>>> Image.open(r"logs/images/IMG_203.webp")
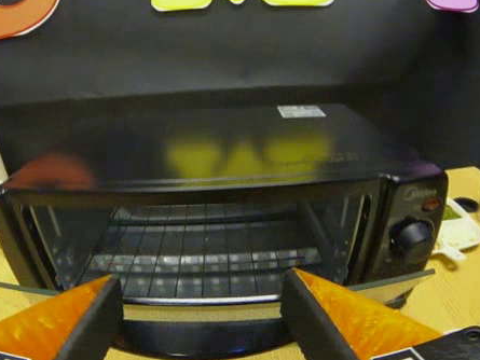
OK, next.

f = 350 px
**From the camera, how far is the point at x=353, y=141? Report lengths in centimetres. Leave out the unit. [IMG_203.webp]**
26.8

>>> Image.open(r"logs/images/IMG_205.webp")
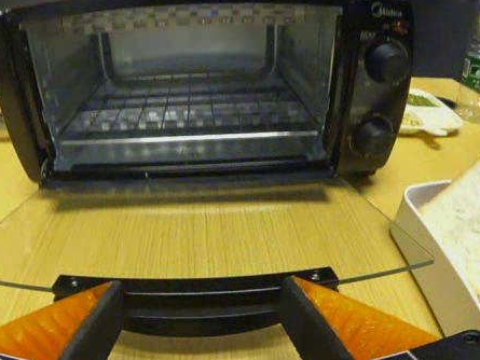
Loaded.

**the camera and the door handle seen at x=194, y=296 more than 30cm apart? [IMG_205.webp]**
No.

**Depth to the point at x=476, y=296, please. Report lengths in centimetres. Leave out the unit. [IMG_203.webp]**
30.3

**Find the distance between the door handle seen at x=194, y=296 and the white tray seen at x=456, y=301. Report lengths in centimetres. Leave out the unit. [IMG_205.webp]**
16.1

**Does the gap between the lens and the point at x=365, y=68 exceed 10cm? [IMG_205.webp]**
Yes.

